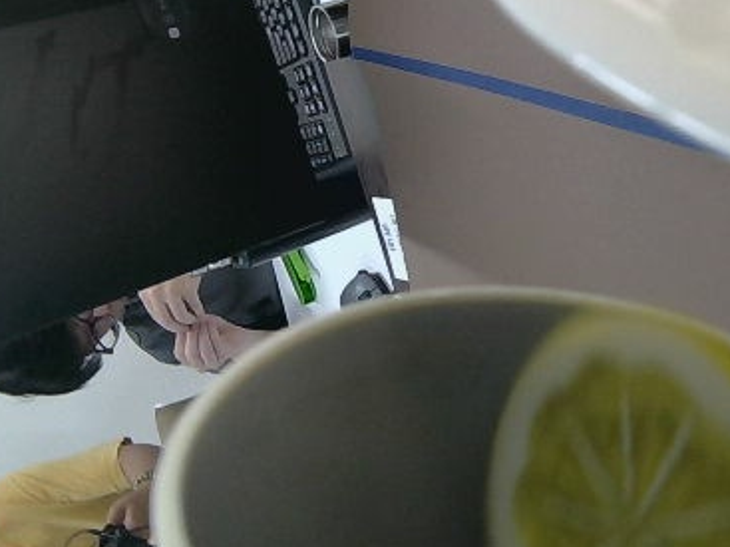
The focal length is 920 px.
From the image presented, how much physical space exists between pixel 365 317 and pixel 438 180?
1.629 feet

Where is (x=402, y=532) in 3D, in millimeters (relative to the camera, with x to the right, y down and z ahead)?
(6, 42, 153)

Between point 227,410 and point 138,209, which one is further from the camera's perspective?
point 138,209

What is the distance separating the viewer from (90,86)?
2.231 feet

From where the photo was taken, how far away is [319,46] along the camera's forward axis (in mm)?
834

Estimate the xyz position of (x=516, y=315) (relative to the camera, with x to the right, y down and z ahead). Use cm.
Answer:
(2.4, 0.6, 14.3)

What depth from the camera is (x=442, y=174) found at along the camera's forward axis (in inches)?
24.53

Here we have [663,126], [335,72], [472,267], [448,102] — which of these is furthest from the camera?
[335,72]

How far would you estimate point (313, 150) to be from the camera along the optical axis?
2.526ft

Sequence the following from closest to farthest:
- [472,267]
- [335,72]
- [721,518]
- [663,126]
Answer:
[721,518], [663,126], [472,267], [335,72]

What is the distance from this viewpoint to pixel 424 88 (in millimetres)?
597

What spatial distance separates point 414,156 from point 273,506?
52.5 cm

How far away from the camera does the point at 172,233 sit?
0.707m

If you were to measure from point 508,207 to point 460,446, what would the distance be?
426 millimetres

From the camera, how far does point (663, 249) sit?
447 mm

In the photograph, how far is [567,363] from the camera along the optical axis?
143mm

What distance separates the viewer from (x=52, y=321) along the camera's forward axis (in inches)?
26.43

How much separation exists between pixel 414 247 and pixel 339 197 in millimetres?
196

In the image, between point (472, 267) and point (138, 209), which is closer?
point (472, 267)

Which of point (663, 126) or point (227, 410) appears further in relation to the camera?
point (663, 126)

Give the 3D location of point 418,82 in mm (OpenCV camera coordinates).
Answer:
(36, -127, 602)

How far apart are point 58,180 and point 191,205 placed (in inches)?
3.84

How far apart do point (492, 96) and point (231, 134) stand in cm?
26.6
